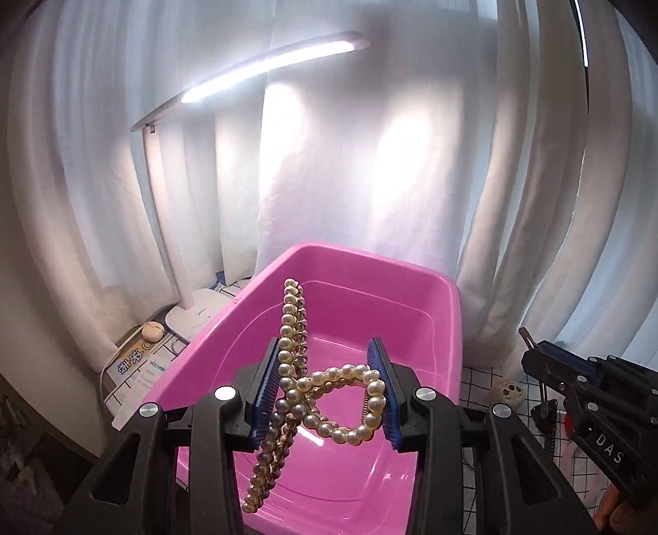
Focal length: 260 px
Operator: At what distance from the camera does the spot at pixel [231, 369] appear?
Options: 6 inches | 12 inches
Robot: 12 inches
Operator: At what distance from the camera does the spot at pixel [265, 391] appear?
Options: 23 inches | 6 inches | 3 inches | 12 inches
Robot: 3 inches
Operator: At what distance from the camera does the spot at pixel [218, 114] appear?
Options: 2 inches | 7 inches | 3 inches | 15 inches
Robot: 15 inches
